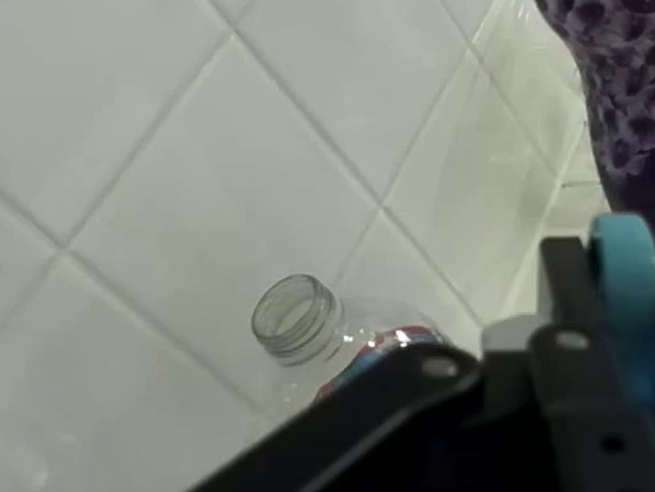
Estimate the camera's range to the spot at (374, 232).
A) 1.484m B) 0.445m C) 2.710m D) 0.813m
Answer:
B
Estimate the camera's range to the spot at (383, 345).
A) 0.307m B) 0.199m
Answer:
A
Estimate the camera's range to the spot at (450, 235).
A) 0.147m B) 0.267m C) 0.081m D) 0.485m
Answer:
D
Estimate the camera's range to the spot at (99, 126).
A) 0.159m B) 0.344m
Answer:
B
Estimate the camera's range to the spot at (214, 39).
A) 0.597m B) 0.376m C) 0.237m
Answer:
B
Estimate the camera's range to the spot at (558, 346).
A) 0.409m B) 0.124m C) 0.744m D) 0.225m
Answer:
B
